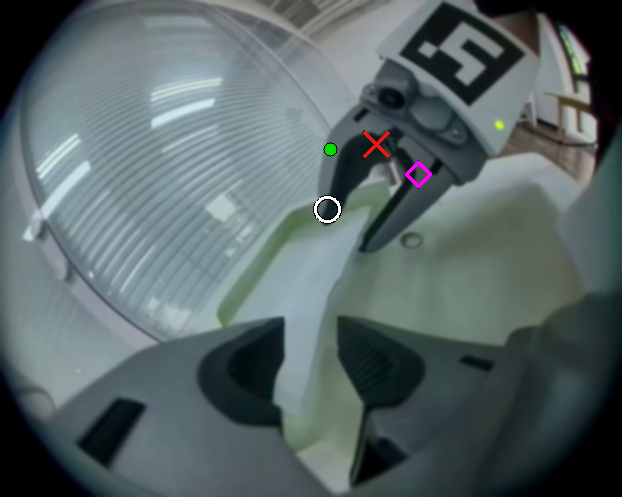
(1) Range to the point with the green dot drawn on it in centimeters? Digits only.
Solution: 11.2
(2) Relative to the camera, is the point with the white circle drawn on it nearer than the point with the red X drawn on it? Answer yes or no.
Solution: no
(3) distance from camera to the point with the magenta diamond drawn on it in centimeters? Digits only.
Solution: 8.1
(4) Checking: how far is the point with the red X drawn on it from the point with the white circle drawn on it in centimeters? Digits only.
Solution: 7.3
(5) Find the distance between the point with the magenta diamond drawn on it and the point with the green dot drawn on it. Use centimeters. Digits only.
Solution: 7.2
